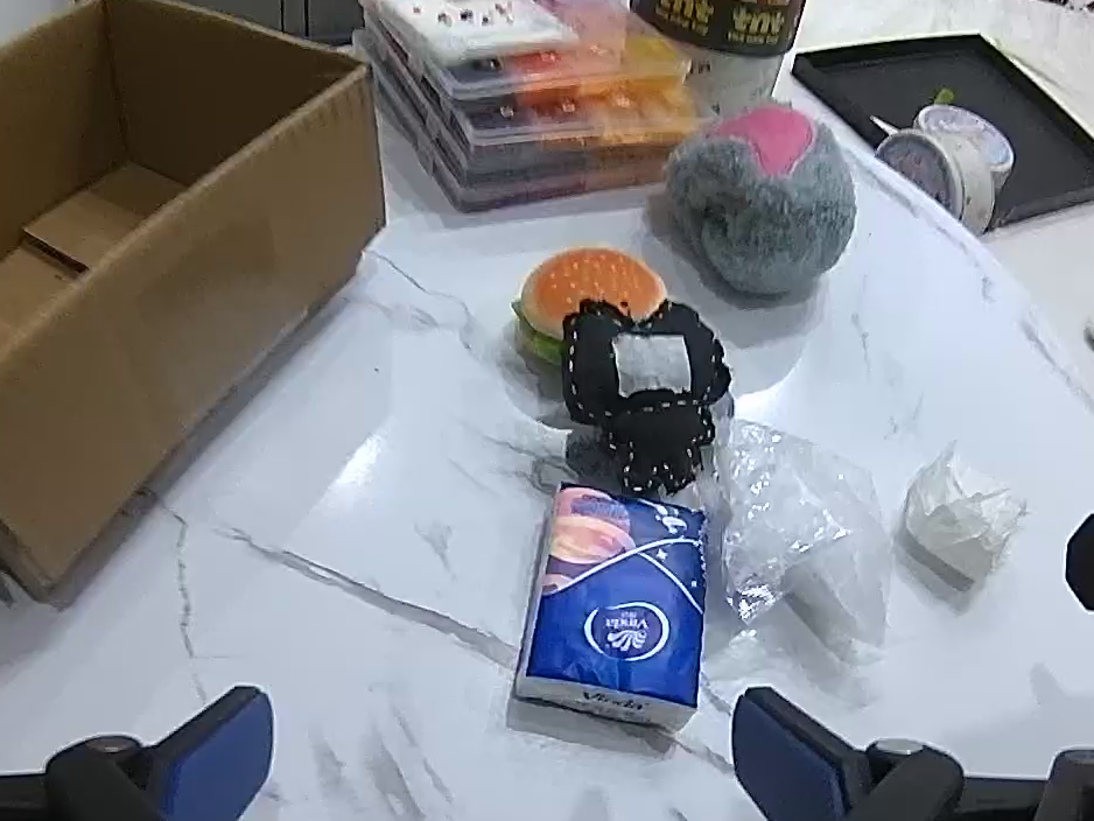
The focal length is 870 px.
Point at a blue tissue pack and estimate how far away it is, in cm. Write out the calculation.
Pixel: (615, 608)
Opposite edges: (599, 718), (644, 501)
Size in the image = sqrt((644 - 599)^2 + (718 - 501)^2) = 222 px
True size ≈ 7.1 cm
Distance = focal length * true size / size in the image = 870 * 7.1 / 222 = 27.8 cm
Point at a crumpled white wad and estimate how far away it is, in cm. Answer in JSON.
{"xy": [965, 520], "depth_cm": 28.5}
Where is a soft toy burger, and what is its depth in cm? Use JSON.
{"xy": [580, 299], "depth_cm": 31.9}
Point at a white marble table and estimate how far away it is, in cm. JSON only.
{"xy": [399, 532], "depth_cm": 29.1}
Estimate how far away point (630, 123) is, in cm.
38.4
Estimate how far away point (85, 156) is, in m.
0.355
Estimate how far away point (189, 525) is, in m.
0.284
